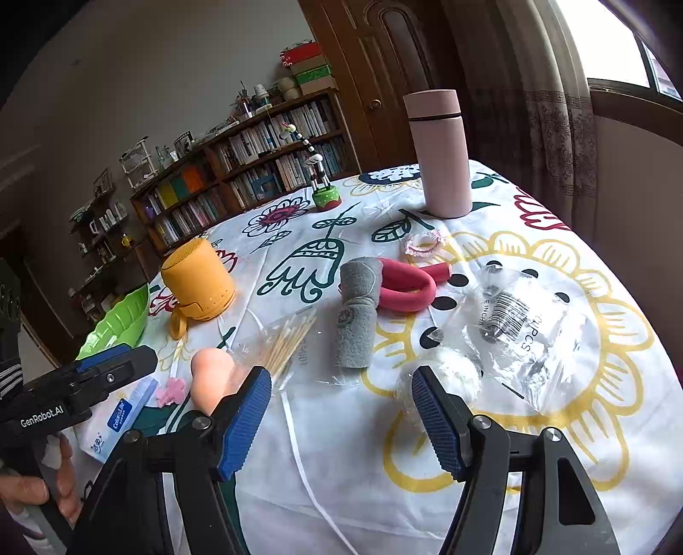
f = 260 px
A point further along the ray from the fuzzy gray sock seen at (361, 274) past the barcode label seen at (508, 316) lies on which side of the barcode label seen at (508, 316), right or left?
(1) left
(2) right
2

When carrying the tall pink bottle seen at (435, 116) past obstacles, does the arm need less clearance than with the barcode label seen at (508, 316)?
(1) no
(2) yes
1

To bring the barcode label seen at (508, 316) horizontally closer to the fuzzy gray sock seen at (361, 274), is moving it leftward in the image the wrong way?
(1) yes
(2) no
2

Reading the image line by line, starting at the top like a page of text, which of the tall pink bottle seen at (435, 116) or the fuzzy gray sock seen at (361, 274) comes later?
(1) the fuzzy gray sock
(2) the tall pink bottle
1

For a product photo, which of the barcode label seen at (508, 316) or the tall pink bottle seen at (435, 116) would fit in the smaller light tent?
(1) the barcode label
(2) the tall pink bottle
1

